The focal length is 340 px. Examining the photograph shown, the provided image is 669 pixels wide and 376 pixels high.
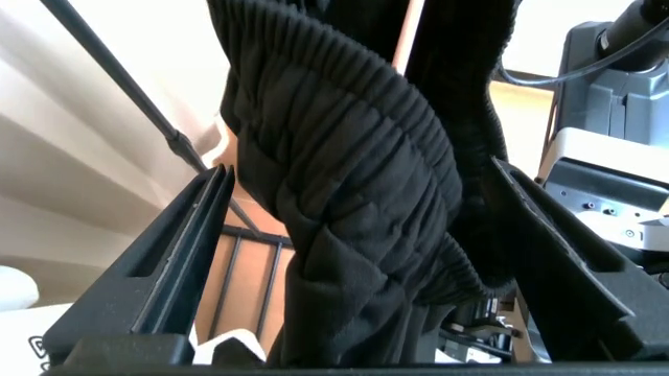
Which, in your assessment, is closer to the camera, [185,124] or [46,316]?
[46,316]

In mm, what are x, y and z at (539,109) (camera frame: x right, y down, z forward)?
(990, -368, 1590)

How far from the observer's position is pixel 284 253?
4.303ft

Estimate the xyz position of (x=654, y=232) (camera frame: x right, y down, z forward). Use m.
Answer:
(0.415, 0.059, 0.429)

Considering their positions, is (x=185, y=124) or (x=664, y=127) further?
(x=185, y=124)

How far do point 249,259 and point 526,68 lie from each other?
4.758ft

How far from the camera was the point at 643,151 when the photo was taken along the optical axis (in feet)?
1.524

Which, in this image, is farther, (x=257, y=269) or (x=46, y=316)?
(x=257, y=269)

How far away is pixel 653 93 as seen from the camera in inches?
19.60

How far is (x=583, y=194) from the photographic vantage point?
47.7 cm

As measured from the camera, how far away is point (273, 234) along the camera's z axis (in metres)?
1.338

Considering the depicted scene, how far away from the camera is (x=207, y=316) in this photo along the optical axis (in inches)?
48.15

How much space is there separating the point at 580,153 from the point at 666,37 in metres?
0.186

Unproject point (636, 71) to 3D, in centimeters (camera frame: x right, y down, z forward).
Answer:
(45.6, -17.2, 50.1)

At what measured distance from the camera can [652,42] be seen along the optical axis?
466 mm

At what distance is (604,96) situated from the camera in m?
0.503

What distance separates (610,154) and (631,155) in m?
0.027

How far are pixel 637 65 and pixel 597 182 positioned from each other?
18.9cm

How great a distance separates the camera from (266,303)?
1.246m

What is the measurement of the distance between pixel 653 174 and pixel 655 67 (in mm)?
177

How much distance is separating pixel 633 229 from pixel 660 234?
0.026 m
